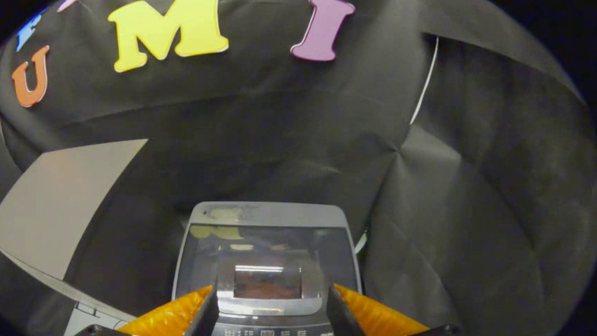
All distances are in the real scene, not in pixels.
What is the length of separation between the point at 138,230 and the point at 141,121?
50.3 centimetres

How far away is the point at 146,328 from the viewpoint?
60 mm

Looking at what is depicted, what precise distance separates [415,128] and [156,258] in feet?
2.694

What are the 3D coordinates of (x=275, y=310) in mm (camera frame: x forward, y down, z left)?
(348, 311, 39)

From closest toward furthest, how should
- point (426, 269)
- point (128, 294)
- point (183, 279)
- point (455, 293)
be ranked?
point (128, 294) → point (183, 279) → point (455, 293) → point (426, 269)

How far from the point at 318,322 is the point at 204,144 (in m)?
0.714

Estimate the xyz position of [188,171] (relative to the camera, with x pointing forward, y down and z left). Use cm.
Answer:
(82.4, 0.3, 43.3)

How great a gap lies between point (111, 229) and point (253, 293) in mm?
299

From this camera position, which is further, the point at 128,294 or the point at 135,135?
the point at 135,135

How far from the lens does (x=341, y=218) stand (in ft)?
1.653

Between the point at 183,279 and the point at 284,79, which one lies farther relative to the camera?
the point at 284,79

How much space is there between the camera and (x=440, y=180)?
590mm

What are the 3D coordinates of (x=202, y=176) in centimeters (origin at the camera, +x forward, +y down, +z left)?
(85.7, 2.9, 38.9)

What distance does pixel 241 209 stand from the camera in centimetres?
48.5

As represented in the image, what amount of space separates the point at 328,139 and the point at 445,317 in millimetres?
861

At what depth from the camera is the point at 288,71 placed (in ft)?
1.997

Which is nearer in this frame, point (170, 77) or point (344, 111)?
point (170, 77)

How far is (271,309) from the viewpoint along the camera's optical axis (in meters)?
0.349

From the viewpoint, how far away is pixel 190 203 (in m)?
0.971

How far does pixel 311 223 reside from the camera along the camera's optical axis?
1.575 feet

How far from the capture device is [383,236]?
0.816 metres

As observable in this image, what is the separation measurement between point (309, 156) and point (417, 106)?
46.2cm

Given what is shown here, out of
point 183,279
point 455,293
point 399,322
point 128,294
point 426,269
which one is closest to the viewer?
point 399,322
